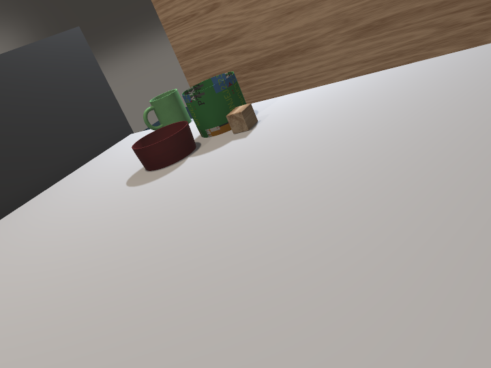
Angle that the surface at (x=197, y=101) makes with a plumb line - 0 degrees
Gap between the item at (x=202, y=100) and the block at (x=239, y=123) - 10 millimetres
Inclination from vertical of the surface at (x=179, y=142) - 5 degrees
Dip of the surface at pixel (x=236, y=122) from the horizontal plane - 90 degrees
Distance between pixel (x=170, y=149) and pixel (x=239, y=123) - 139 millimetres
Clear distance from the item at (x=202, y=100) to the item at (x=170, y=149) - 24 millimetres
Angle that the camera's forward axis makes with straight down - 69 degrees
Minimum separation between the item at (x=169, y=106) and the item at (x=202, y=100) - 126 millimetres
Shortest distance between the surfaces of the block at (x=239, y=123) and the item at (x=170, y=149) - 77 millimetres
